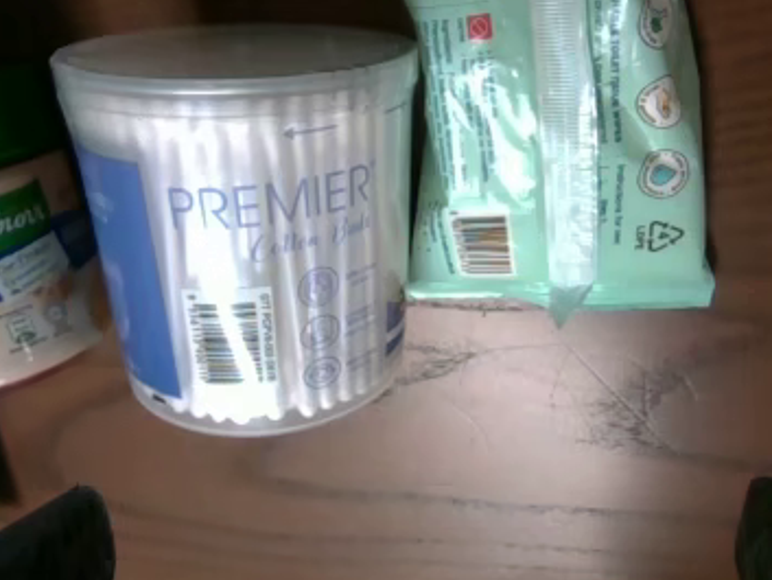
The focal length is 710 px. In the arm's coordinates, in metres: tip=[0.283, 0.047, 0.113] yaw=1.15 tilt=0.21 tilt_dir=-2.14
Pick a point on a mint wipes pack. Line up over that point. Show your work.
Mint wipes pack: at (541, 213)
Going straight down, the gripper lands at: (494, 265)
Gap right in the image: about 0.012 m
Gap up in the image: about 0.017 m
Image right, in the arm's axes = (cos(yaw), sin(yaw)) = (cos(1.15), sin(1.15)) = (0.408, 0.913)
Image up, in the arm's axes = (-sin(yaw), cos(yaw)) = (-0.913, 0.408)
Move = gap right * image right + gap up * image up = 0.012 * (0.408, 0.913) + 0.017 * (-0.913, 0.408) = (-0.011, 0.018) m
Target = tip + move = (0.283, 0.047) + (-0.011, 0.018) = (0.272, 0.065) m
Length of the move = sqrt((-0.011)^2 + 0.018^2) = 0.021 m
Lined up before moving (within 0.02 m)? 0.021 >= 0.02, so no
